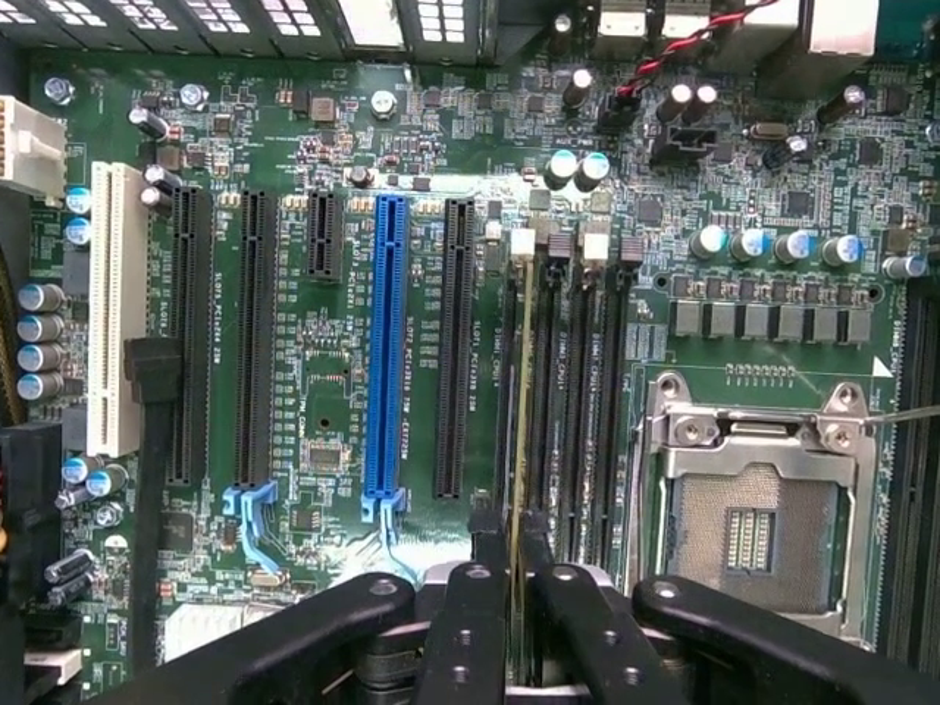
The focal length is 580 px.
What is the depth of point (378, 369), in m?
0.17
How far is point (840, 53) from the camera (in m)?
0.15
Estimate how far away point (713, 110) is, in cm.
17.8
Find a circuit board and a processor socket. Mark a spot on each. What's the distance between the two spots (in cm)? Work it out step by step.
Circuit board: pixel (765, 331), depth ≈ 17.3 cm
Processor socket: pixel (752, 507), depth ≈ 18.1 cm
Difference across the image ≈ 5.5 cm
Depth difference = 18.1 - 17.3 = 0.8 cm
Total distance = √(difference across the image² + depth difference²) = √(5.5² + 0.8²) = 5.6 cm
